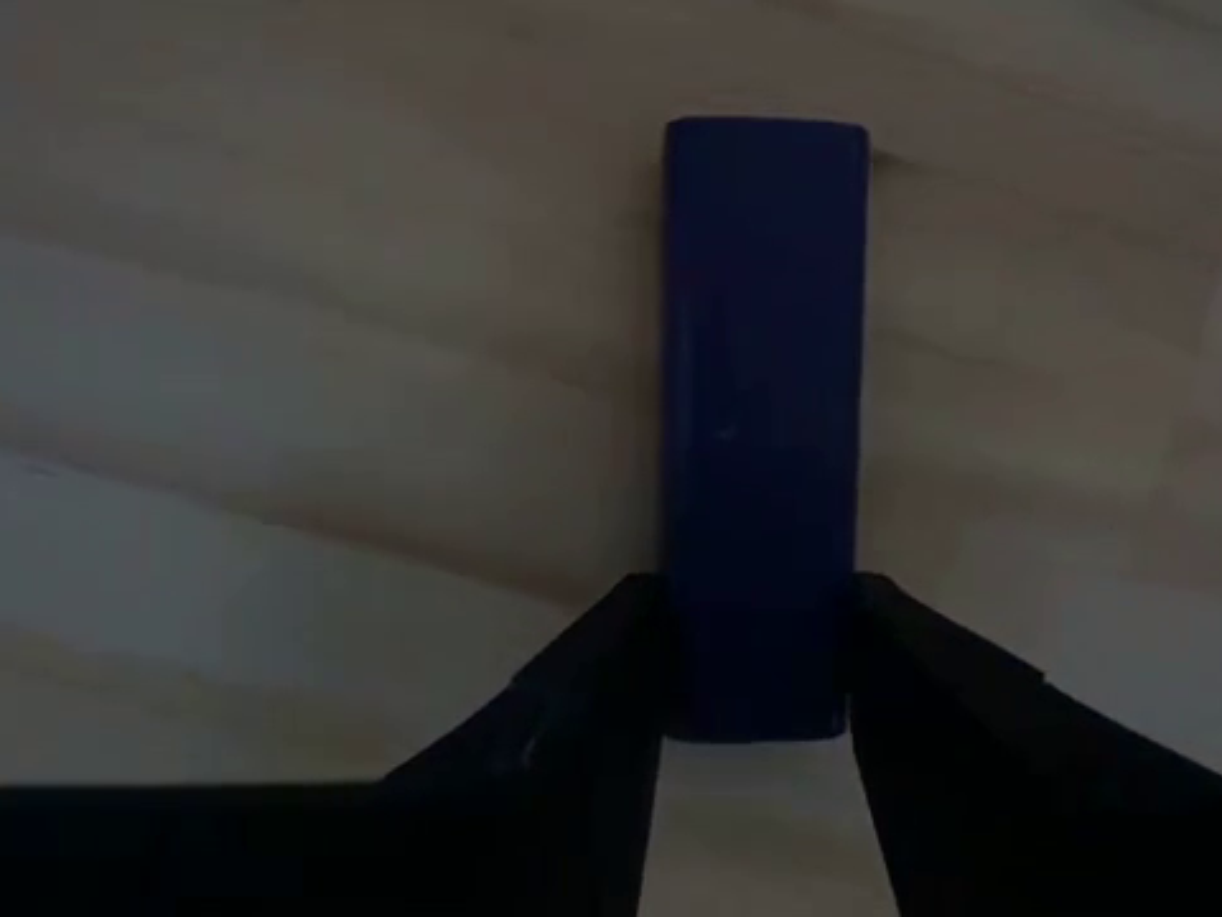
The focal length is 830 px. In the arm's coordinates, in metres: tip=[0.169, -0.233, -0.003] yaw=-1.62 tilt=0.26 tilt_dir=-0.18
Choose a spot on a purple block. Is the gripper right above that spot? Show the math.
Purple block: pixel (762, 419)
Going straight down, the gripper lands at: (756, 603)
Offset right in the image ≈ -0.001 m
Offset up in the image ≈ 0.025 m
Image right, in the arm's axes = (cos(yaw), sin(yaw)) = (cos(-1.62), sin(-1.62)) = (-0.049, -0.999)
Image up, in the arm's axes = (-sin(yaw), cos(yaw)) = (0.999, -0.049)
Move = offset right × image right + offset up × image up = -0.001 × (-0.049, -0.999) + 0.025 × (0.999, -0.049) = (0.025, 0.000) m
Target = tip + move = (0.169, -0.233) + (0.025, 0.000) = (0.194, -0.233) m
Distance to move = √(0.025² + 0.000²) = 0.025 m
Lined up (within 0.02 m)? 0.025 ≥ 0.02, so no
